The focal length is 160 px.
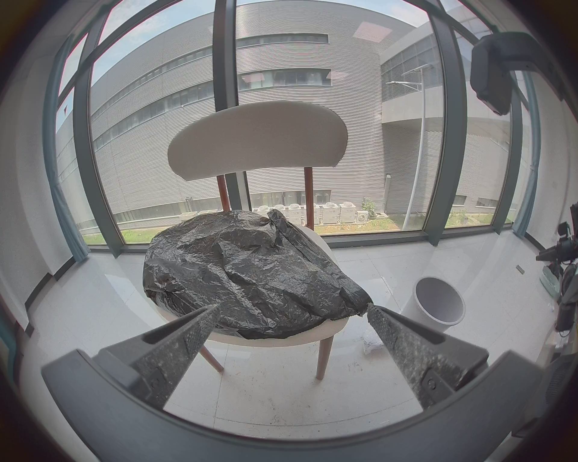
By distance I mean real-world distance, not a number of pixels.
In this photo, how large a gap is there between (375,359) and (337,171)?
969mm

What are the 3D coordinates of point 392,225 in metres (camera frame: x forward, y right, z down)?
(1.066, 0.789, -0.044)

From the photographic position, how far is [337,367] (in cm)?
44.9

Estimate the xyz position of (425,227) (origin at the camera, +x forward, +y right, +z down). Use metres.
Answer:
(1.060, 1.150, -0.033)

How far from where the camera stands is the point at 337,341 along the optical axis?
0.539 metres

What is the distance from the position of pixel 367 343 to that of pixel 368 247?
703 millimetres

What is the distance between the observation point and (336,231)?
3.565 feet

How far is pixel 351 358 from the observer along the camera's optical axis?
469 mm

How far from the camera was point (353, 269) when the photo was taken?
34.68 inches

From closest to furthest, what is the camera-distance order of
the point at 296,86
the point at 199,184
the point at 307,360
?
1. the point at 307,360
2. the point at 296,86
3. the point at 199,184

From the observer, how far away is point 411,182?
91.2 centimetres

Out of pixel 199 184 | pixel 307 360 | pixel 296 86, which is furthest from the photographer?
pixel 199 184

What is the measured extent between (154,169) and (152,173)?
0.121ft

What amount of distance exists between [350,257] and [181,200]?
120.6 centimetres

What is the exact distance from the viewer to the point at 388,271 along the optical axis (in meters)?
0.829

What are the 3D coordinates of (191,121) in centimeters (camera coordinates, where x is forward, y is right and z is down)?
(71.2, -57.8, -64.9)

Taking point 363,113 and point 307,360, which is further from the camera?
point 363,113

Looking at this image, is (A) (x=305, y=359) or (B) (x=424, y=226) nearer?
(A) (x=305, y=359)

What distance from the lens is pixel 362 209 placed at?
1.012 metres

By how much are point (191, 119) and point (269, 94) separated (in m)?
0.477

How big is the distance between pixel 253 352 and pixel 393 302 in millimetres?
689

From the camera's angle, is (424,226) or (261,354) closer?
(261,354)

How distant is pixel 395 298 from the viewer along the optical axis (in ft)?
2.182
